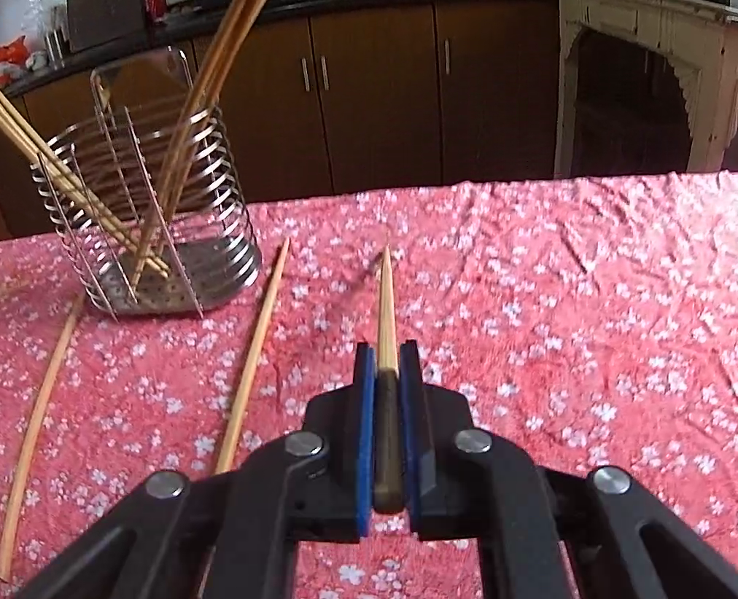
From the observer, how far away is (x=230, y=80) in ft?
4.017

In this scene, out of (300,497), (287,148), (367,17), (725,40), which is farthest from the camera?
(287,148)

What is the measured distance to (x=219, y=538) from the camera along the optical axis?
0.195ft

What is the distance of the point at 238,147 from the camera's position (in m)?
1.378

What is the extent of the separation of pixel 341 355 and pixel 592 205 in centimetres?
26.1

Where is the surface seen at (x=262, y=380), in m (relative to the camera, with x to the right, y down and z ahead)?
(-0.060, 0.047, 0.249)

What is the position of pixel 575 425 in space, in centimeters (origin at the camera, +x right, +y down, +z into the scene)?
(10.2, 6.5, 20.2)

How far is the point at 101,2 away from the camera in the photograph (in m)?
1.365

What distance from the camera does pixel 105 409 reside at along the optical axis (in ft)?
0.772

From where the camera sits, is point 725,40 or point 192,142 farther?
point 725,40

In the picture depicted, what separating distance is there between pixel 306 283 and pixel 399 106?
1.170 m

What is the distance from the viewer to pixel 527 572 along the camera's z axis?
0.052 m

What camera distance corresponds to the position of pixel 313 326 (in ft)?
0.917

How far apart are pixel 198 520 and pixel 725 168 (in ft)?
3.208

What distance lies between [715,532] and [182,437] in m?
0.270

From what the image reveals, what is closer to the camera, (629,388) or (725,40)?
(629,388)

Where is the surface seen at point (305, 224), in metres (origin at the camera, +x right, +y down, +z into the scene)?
(-0.054, -0.062, 0.371)

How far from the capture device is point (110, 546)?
2.24 inches

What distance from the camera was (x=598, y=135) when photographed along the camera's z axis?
40.67 inches

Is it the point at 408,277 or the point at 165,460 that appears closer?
the point at 165,460

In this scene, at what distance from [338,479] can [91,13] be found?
2.183 metres

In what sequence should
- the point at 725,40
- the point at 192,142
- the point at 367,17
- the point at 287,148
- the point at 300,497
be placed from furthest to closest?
1. the point at 287,148
2. the point at 367,17
3. the point at 725,40
4. the point at 192,142
5. the point at 300,497

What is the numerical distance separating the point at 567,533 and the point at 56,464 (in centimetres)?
26.2
